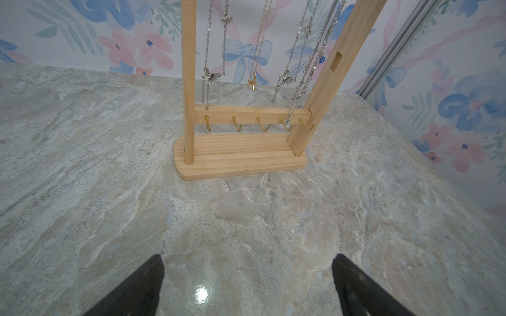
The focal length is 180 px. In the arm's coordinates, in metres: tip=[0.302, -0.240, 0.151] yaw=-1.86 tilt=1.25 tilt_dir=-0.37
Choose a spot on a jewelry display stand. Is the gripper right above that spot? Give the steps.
Jewelry display stand: at (209, 156)
Going straight down, the gripper lands at: (220, 302)
Error right in the image ≈ -0.040 m
Error up in the image ≈ 0.185 m
Image right, in the arm's axes = (cos(yaw), sin(yaw)) = (cos(-1.86), sin(-1.86)) = (-0.285, -0.958)
Image up, in the arm's axes = (-sin(yaw), cos(yaw)) = (0.958, -0.285)
Move = error right × image right + error up × image up = -0.040 × (-0.285, -0.958) + 0.185 × (0.958, -0.285) = (0.189, -0.014) m
Target = tip + move = (0.302, -0.240) + (0.189, -0.014) = (0.491, -0.254) m
Distance to move = √(0.189² + (-0.014)²) = 0.190 m
Lined up (within 0.02 m)? 0.190 ≥ 0.02, so no
